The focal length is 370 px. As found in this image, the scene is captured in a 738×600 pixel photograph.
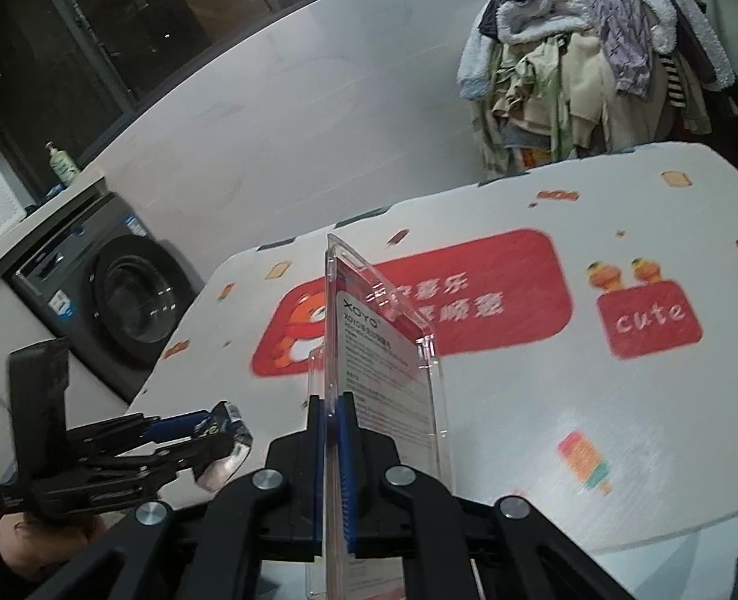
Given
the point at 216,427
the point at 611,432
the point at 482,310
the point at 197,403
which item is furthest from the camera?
the point at 197,403

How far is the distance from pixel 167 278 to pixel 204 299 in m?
0.69

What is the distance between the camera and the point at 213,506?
62 millimetres

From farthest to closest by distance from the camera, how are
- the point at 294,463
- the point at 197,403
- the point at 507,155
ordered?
the point at 507,155 > the point at 197,403 > the point at 294,463

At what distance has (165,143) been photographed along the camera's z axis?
1077mm

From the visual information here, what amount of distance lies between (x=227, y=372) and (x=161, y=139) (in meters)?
1.05

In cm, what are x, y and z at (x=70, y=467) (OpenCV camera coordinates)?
(-18.1, 10.3, 15.4)

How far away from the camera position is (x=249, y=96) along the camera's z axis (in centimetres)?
102.5

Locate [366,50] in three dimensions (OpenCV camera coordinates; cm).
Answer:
(1.5, -77.9, 96.1)

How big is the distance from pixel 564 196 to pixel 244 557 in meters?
0.50

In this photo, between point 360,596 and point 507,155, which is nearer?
point 360,596

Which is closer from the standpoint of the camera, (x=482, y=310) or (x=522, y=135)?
(x=482, y=310)

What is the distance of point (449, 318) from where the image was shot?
1.192 feet

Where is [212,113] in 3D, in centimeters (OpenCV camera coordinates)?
(-50.5, -63.4, 104.1)

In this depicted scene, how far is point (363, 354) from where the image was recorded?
155 mm

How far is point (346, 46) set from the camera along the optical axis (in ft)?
3.12

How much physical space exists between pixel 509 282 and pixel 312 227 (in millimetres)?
1052

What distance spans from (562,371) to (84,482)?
33.8 cm

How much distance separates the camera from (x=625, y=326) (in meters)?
0.26

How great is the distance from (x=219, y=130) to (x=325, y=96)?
0.37m

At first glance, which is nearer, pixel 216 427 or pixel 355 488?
pixel 355 488

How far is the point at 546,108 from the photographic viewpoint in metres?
0.65

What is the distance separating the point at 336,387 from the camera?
0.399 ft
